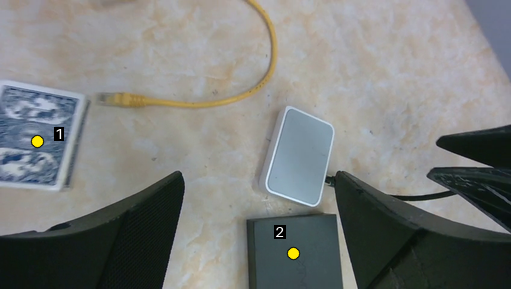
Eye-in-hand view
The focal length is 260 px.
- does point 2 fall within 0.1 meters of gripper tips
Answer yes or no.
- no
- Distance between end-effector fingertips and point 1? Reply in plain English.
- About 0.204 meters.
